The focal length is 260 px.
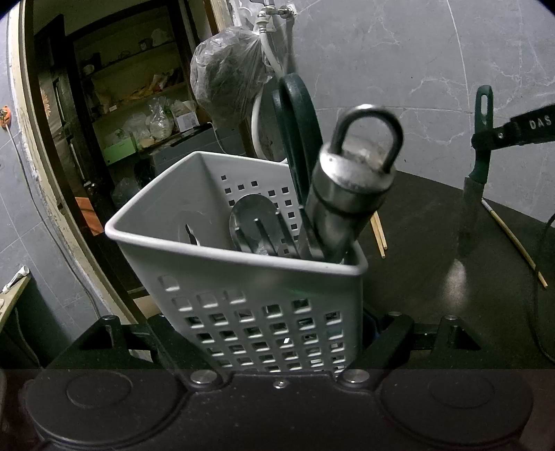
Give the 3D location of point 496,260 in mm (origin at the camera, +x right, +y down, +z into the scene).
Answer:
(251, 24, 229)

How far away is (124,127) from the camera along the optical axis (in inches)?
62.12

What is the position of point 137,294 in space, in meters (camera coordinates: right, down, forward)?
(-0.975, 0.367, 1.530)

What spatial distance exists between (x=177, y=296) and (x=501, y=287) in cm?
29.0

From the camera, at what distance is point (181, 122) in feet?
5.652

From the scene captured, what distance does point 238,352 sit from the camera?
10.8cm

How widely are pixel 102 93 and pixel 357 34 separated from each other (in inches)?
75.17

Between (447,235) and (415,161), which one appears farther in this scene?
(415,161)

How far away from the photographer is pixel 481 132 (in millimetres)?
171

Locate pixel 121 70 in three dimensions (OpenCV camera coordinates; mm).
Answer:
(-1206, -1268, 1370)

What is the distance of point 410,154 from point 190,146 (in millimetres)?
908

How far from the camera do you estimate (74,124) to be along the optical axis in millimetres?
1030

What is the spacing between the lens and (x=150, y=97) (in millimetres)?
1551

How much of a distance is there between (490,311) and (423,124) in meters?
0.364

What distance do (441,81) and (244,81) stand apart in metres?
0.471

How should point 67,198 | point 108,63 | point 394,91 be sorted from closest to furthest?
point 394,91 → point 67,198 → point 108,63

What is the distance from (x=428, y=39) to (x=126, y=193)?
70.70 inches

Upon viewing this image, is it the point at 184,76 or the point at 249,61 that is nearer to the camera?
the point at 249,61

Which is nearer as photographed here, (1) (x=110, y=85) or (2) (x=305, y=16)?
(2) (x=305, y=16)

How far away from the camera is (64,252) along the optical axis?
626 millimetres

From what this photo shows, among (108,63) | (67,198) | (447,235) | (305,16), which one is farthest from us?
(108,63)

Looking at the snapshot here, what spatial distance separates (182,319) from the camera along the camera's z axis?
0.308ft

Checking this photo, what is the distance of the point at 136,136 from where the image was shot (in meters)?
1.635
